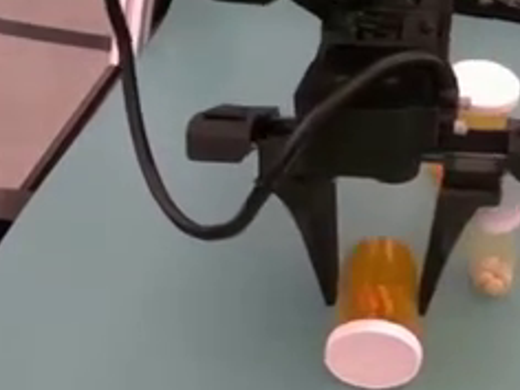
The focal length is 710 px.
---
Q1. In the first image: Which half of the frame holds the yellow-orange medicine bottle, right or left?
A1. right

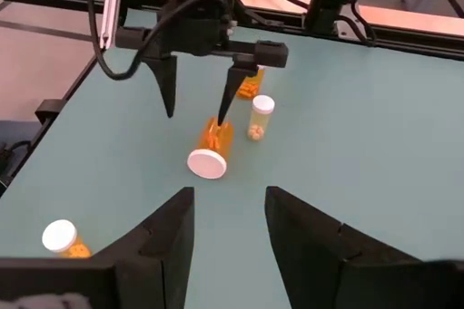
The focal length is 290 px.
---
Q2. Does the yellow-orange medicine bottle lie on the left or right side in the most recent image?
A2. left

